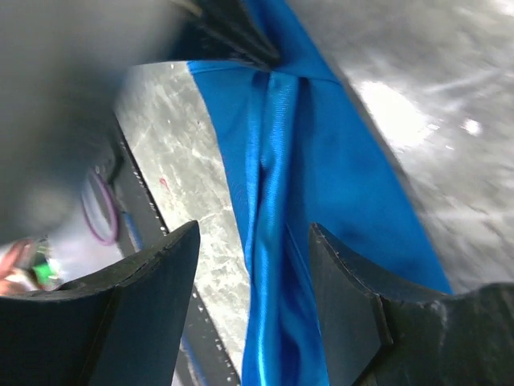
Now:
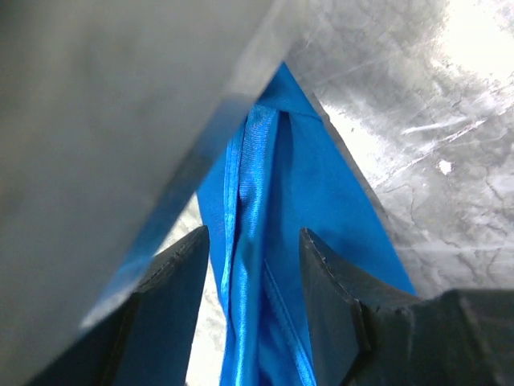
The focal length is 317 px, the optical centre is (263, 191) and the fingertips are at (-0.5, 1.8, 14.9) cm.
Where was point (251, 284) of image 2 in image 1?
[273, 251]
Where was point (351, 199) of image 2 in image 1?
[372, 168]
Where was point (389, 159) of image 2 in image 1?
[411, 121]
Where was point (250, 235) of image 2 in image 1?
[271, 204]
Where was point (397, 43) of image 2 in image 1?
out of view
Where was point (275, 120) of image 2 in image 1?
[295, 87]
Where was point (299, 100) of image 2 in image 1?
[318, 64]
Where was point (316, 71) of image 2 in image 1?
[335, 32]
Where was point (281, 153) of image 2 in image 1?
[302, 120]
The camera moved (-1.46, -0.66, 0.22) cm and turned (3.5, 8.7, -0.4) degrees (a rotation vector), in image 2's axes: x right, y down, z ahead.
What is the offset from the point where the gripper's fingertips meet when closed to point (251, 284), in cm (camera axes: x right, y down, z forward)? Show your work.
Match in image 1: (273, 251)
Lens distortion: small
Without the rotation = (273, 251) rotated by (-3.5, -8.7, 0.4) degrees = (224, 272)
Shift in x = 224 − 251 = -27 px
Pixels from centre = 224 − 263 = -39 px
Depth = (focal length × move right − pixels from centre × move ahead) / shift = (317 × (-1.46) − (-39) × 0.22) / (-27) = (-462.82 − (-8.58)) / (-27) = -454.24 / (-27) = 16.8 cm
Right of the camera = (x − centre x) × depth / focal length = (251 − 263) × 16.8 / 317 = -0.6 cm
Down from the camera = (y − centre y) × depth / focal length = (284 − 191) × 16.8 / 317 = 4.9 cm
Offset = (right, down, depth) − fingertips = (-0.6, 4.9, 16.8) − (-0.5, 1.8, 14.9) = (-0.1, 3.1, 1.9) cm
Between the fingers? no
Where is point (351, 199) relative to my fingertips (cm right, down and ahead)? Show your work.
Match in image 1: (372, 168)
Lens distortion: small
Without the rotation = (372, 168) rotated by (-3.5, -8.7, 0.4) degrees = (320, 189)
Shift in x = 320 − 351 = -31 px
Pixels from centre = 320 − 263 = 57 px
Depth = (focal length × move right − pixels from centre × move ahead) / shift = (317 × (-1.46) − 57 × 0.22) / (-31) = (-462.82 − 12.54) / (-31) = -475.36 / (-31) = 15.3 cm
Right of the camera = (x − centre x) × depth / focal length = (351 − 263) × 15.3 / 317 = 4.2 cm
Down from the camera = (y − centre y) × depth / focal length = (199 − 191) × 15.3 / 317 = 0.4 cm
Offset = (right, down, depth) − fingertips = (4.2, 0.4, 15.3) − (-0.5, 1.8, 14.9) = (4.7, -1.4, 0.4) cm
Between the fingers? maybe
